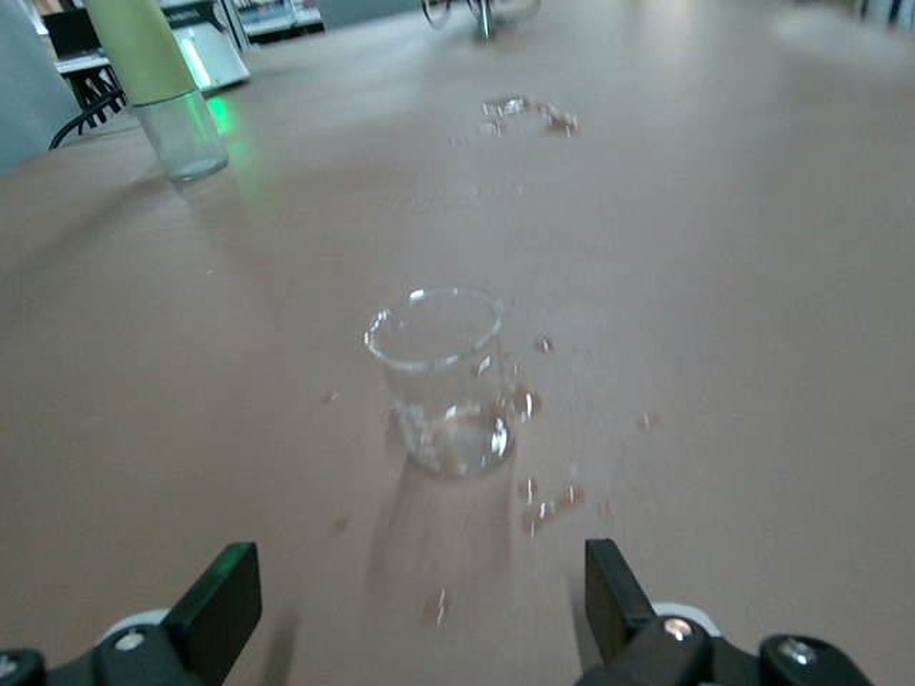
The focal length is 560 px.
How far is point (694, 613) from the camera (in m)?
0.159
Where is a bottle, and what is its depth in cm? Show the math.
Position in the image: (132, 27)
Opposite edges: (127, 96), (187, 68)
Size in the image = √((187 − 127)² + (96 − 68)²) = 66 px
Physical size ≈ 6.7 cm
Distance from the camera = focal length × physical size ÷ size in the image = 560 × 6.7 ÷ 66 = 56.8 cm
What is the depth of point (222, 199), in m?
0.555
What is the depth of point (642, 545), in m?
0.187
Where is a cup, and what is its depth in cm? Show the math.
Position in the image: (433, 342)
Opposite edges: (389, 386), (505, 378)
Size in the image = √((505 − 389)² + (386 − 378)²) = 116 px
Physical size ≈ 5.8 cm
Distance from the camera = focal length × physical size ÷ size in the image = 560 × 5.8 ÷ 116 = 28.0 cm
